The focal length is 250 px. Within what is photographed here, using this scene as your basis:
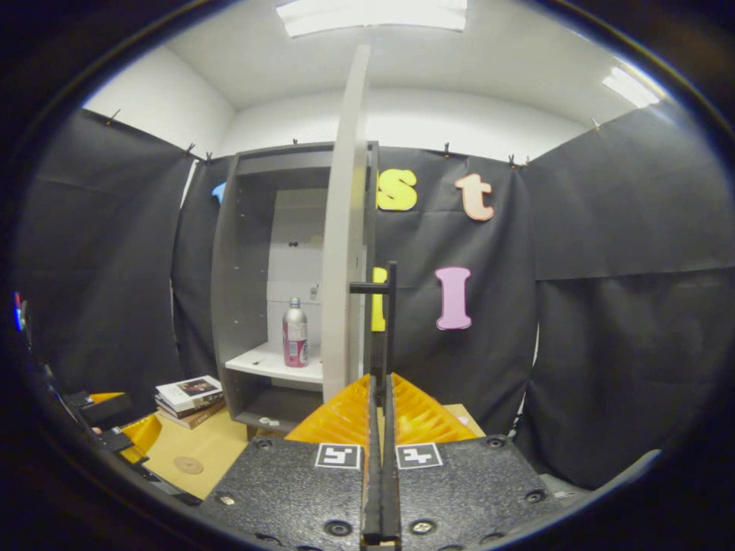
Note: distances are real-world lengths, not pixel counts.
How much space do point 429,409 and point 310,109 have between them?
6.289ft

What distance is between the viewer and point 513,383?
971mm

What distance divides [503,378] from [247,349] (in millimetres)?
1134

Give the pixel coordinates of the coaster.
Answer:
[188,464]

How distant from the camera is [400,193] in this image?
110.1cm

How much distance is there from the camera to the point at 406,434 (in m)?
0.07

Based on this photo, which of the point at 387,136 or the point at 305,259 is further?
the point at 387,136

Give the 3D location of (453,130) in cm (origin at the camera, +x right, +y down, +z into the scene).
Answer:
(49.2, -97.1, 114.3)

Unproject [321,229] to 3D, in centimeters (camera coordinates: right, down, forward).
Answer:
(-15.2, -17.5, 79.7)

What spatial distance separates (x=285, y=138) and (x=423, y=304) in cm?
140.3

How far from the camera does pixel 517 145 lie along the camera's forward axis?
1.10m

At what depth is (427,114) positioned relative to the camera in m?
1.17

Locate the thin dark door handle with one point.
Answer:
(391, 304)

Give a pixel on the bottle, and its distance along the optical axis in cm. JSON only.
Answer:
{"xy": [295, 334], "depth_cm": 54.4}

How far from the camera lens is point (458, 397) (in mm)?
1009

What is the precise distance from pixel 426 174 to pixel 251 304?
1028 millimetres

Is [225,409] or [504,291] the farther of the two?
[504,291]

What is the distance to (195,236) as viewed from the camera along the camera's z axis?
1.05 m

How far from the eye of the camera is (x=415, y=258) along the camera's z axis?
3.535 ft
